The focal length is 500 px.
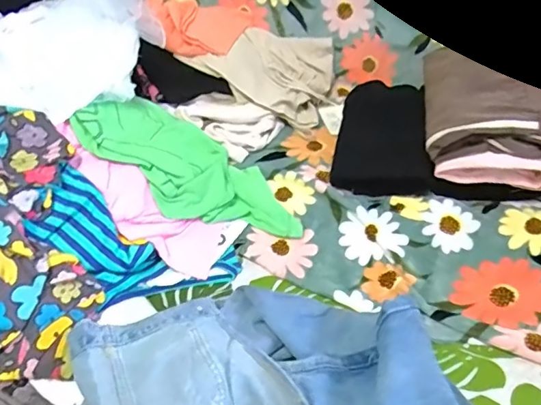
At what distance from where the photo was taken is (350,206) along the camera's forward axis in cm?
83.1

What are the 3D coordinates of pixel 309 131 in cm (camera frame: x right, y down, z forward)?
(7.5, -13.9, 98.1)

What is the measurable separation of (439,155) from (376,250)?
175 millimetres

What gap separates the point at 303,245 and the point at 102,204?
1.023 ft

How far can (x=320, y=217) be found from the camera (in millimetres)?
832

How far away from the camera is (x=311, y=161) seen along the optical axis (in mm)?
916

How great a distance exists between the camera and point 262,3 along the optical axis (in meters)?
1.05

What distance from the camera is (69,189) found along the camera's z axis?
72.2 centimetres

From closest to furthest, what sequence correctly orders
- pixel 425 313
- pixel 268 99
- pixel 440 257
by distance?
pixel 425 313 < pixel 440 257 < pixel 268 99

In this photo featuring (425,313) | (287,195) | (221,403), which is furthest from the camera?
(287,195)

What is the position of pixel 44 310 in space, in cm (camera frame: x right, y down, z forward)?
(-28.7, 13.8, 63.9)

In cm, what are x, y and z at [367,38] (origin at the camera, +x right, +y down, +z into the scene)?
(19.6, -33.3, 102.1)

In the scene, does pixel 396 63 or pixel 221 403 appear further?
pixel 396 63

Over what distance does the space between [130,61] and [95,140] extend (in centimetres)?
18.8

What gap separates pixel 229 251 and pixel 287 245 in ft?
0.31

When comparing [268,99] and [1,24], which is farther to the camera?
[268,99]

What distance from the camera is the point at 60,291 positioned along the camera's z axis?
2.139 ft

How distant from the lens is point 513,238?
2.449 ft

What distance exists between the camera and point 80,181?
2.433 ft

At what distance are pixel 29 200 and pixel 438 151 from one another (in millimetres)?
592

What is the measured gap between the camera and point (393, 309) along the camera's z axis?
0.60 meters

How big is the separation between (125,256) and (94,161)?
0.573 ft

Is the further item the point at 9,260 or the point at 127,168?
the point at 127,168
